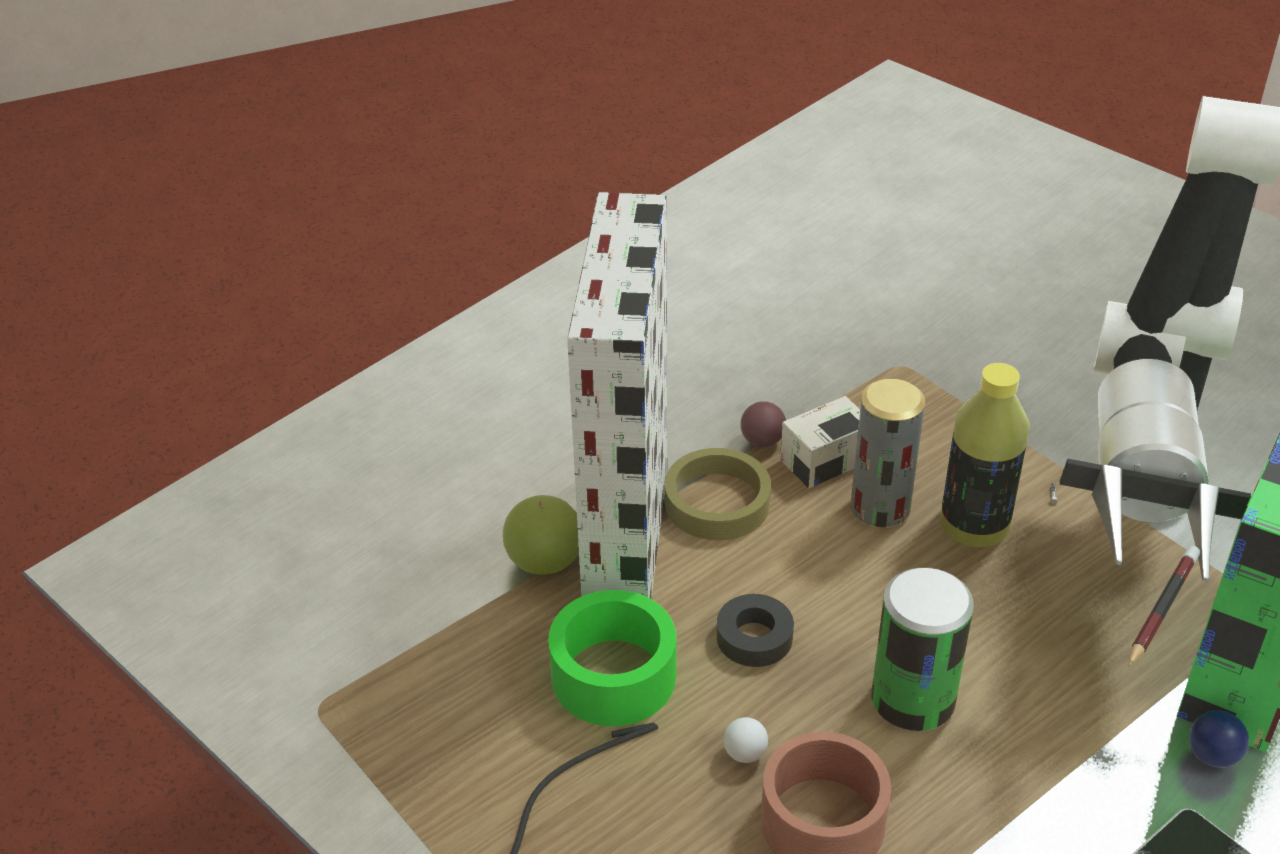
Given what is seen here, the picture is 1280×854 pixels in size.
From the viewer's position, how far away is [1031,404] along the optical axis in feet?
5.02

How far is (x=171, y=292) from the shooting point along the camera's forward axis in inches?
108.26

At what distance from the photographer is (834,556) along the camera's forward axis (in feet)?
4.53

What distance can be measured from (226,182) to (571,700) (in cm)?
202.8

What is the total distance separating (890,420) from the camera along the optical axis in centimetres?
131.9

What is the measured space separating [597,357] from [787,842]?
372 millimetres

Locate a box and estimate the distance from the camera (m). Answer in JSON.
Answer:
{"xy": [620, 392], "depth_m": 1.160}

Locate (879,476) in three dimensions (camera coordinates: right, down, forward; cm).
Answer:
(20.5, 4.2, 136.2)

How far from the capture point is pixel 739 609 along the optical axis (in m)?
1.31

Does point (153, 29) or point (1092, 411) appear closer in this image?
point (1092, 411)

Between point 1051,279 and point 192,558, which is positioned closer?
point 192,558

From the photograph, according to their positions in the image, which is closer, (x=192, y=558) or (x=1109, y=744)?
(x=1109, y=744)

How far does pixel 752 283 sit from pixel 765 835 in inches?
27.12

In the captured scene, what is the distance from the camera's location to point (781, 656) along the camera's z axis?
1292mm

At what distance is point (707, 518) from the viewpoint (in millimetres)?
1384

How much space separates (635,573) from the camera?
1285 millimetres

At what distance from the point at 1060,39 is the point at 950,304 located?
6.427ft

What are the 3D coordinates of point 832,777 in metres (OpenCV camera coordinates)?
(0.145, 0.265, 1.202)
